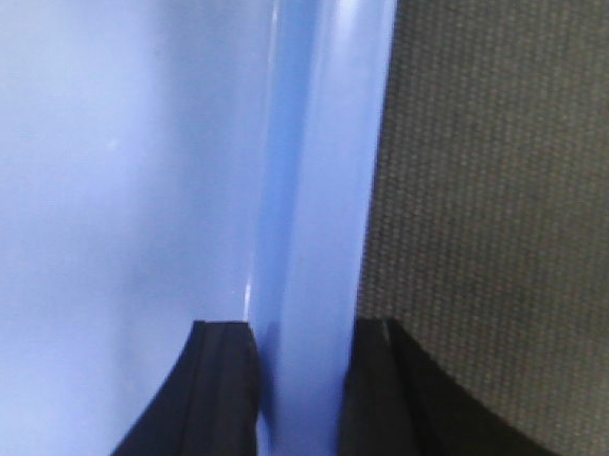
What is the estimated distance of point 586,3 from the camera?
13.6 centimetres

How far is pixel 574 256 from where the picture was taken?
5.75 inches

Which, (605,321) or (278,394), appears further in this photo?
(605,321)

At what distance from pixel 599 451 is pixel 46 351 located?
0.513 feet

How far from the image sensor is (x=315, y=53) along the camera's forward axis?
3.83 inches

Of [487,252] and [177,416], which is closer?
[177,416]

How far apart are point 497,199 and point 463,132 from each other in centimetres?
2.0

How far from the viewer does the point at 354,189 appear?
98mm

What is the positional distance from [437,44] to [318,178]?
0.203 ft

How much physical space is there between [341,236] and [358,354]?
0.02 meters

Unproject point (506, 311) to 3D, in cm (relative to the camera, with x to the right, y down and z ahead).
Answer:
(5.6, 2.3, 14.9)

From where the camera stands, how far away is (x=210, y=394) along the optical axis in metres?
0.08

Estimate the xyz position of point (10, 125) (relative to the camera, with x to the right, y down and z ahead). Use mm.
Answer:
(-72, -25, 127)

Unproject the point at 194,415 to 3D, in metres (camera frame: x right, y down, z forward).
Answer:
(-0.016, 0.027, 0.077)

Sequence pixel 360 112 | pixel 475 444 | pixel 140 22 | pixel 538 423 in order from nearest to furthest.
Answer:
pixel 475 444 < pixel 360 112 < pixel 140 22 < pixel 538 423

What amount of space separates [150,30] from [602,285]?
13.7 cm

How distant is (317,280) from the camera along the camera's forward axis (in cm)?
9.9

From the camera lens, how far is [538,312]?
0.15 m

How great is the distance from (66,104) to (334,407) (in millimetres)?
96

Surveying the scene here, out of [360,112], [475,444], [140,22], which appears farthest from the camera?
[140,22]

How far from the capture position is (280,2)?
0.13 meters

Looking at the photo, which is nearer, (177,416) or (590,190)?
(177,416)

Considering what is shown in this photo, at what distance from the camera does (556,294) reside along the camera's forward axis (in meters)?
0.15
